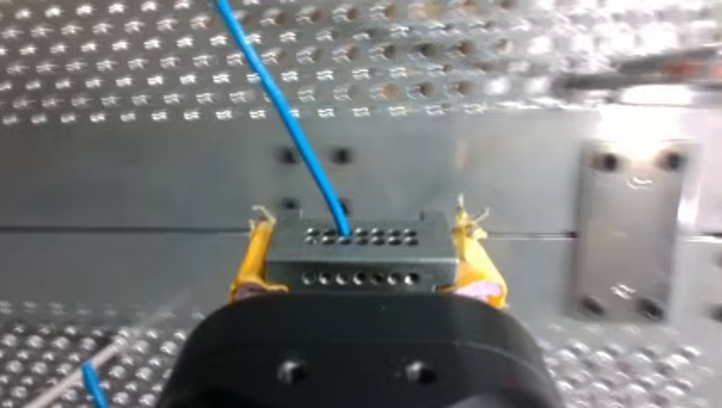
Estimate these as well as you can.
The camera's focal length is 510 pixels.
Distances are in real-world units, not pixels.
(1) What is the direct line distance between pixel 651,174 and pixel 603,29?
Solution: roughly 8.1 cm
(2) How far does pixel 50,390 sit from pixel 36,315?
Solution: roughly 5.3 cm
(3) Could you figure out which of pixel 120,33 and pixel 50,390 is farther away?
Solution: pixel 50,390
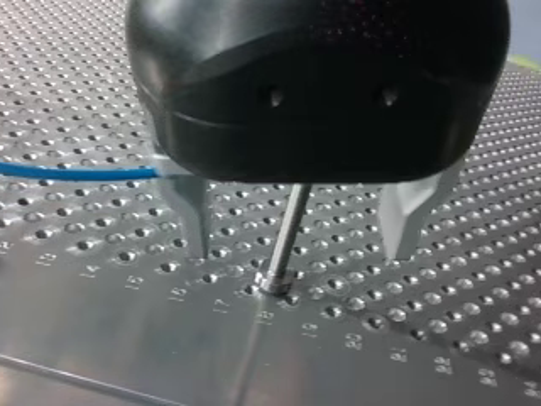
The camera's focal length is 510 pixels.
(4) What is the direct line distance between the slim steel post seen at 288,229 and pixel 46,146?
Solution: roughly 16.5 cm
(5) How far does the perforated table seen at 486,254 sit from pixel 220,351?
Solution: roughly 18.4 cm
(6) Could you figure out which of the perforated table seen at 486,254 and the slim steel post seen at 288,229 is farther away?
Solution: the perforated table
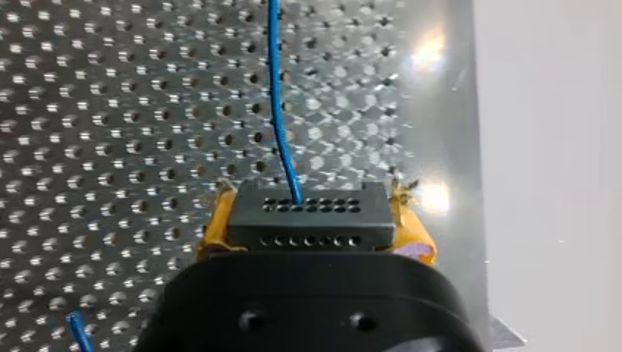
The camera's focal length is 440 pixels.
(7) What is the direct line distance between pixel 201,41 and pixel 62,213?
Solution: roughly 14.9 cm
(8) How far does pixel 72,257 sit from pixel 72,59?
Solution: roughly 13.4 cm
